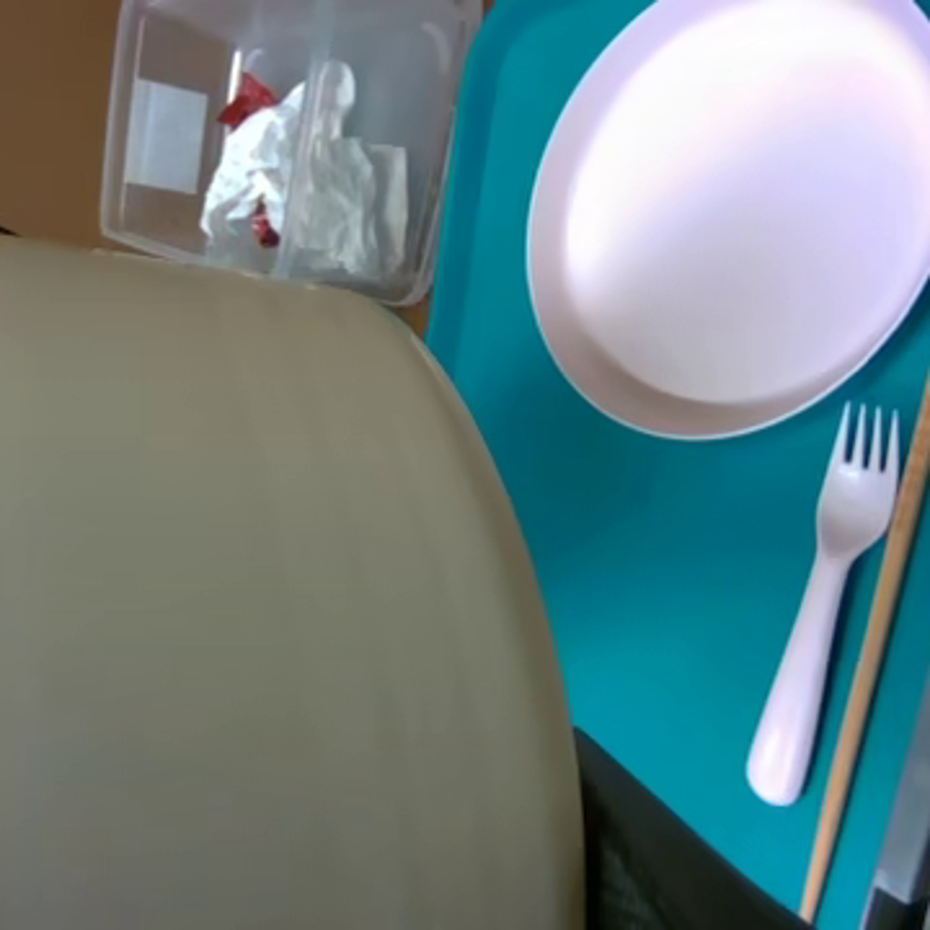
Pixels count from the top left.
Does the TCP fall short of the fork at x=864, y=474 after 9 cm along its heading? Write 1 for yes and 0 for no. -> 1
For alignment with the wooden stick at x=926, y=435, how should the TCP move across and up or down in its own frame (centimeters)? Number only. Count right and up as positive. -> [+19.0, -3.8]
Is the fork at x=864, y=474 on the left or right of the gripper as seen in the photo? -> right
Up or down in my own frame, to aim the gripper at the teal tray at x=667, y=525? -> down
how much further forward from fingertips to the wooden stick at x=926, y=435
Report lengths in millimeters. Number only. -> 190
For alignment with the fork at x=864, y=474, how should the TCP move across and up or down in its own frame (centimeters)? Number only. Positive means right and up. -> [+17.8, -5.7]
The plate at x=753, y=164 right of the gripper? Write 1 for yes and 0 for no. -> 1
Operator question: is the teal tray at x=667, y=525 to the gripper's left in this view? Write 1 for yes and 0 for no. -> 0
